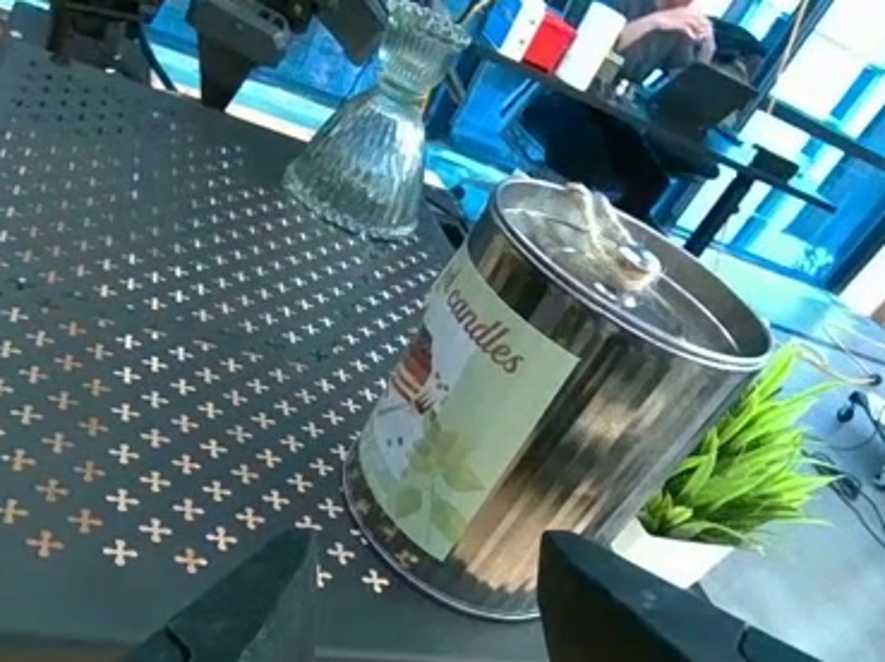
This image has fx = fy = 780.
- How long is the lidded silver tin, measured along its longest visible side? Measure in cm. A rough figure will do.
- 11 cm
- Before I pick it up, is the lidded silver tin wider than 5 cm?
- Yes
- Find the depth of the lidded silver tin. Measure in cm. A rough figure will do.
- 17 cm
